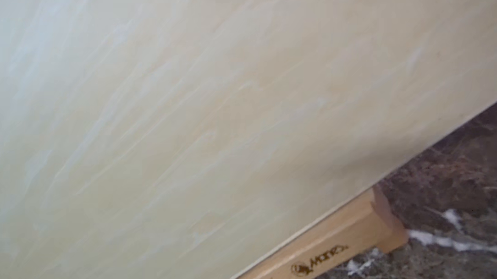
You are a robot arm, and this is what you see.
<question>From the fingertips, how would one move along the gripper's axes to arrive at the pale plywood board located at (x=159, y=32) (cm)? Count right and up and forward as positive.</question>
<answer>(-5.5, 5.0, 8.4)</answer>
<question>I need the approach-axis distance from the fingertips to the easel located at (x=361, y=227). Use cm.</question>
<answer>5.3</answer>
<question>Checking alignment with the easel located at (x=361, y=227): does the arm go left or right?</question>
<answer>right</answer>
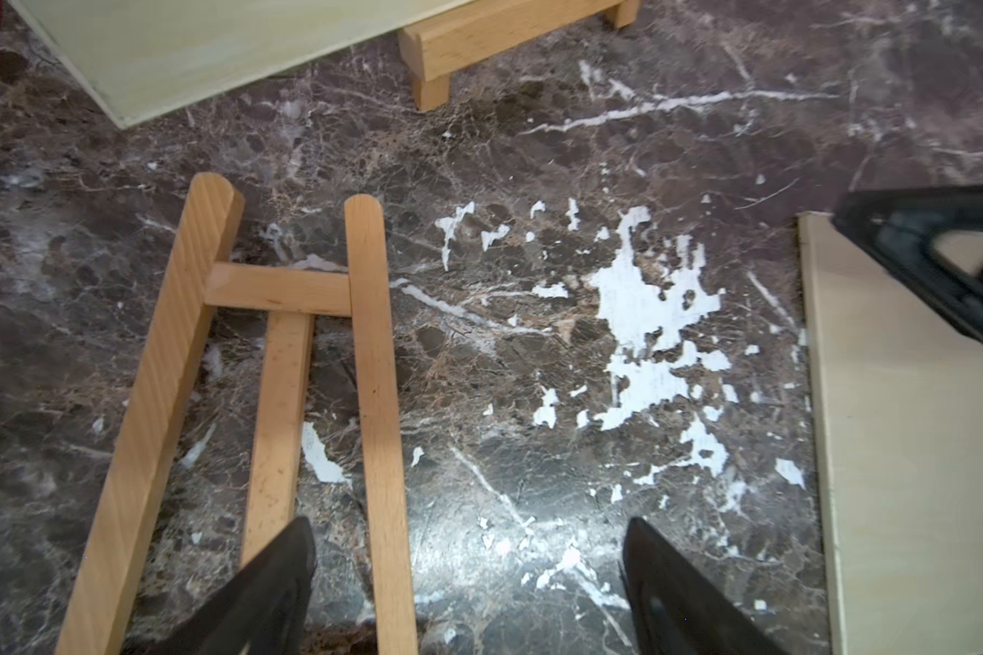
<question>From the fingertips, how would one move along the gripper's axes to arrive at the pale plywood board located at (x=900, y=538) (cm)? Positive means right and up and forward.</question>
<answer>(30.8, -15.5, 10.6)</answer>
<question>I need the approach-axis distance from the fingertips to the pale wooden easel leg located at (x=145, y=447). Use cm.</question>
<answer>5.7</answer>
<question>Checking alignment with the pale wooden easel leg located at (x=145, y=447): does the arm go left or right?</question>
<answer>left</answer>
